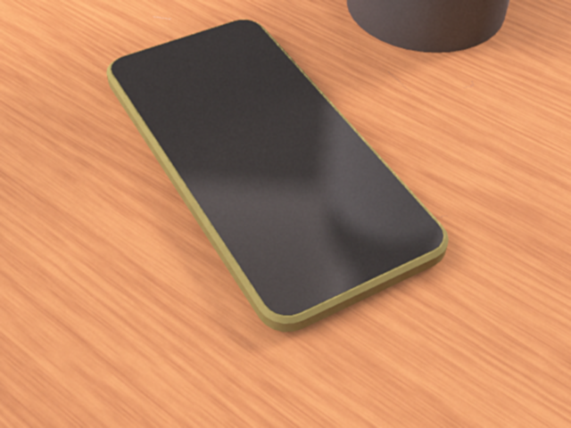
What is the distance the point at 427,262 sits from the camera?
0.28m

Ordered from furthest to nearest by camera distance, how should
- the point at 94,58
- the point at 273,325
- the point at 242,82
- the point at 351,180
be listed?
the point at 94,58
the point at 242,82
the point at 351,180
the point at 273,325

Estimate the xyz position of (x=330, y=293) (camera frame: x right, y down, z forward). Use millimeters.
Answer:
(15, 26, 263)

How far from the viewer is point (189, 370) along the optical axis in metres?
0.25

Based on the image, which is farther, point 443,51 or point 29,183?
point 443,51

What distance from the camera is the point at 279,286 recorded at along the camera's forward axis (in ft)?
0.87

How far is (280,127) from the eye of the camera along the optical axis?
31.4cm

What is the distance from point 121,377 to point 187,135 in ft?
0.33

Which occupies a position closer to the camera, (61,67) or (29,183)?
(29,183)

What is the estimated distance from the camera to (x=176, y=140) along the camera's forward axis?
0.31 m

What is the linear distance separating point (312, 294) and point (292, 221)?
32 mm

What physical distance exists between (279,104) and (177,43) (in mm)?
60

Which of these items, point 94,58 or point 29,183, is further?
point 94,58

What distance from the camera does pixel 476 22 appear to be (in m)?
0.35

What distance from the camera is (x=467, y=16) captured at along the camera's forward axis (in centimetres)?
34.7

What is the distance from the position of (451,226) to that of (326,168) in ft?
0.17

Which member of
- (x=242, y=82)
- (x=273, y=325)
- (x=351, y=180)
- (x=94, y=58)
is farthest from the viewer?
(x=94, y=58)

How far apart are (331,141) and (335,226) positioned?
0.04 meters

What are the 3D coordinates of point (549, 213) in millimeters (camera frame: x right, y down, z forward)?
(98, 0, 299)

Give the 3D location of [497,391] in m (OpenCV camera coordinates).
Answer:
(0.066, 0.055, 0.250)

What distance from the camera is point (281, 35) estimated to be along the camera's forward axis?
367mm

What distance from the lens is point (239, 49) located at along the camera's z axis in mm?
346

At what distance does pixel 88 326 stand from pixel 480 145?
167 millimetres
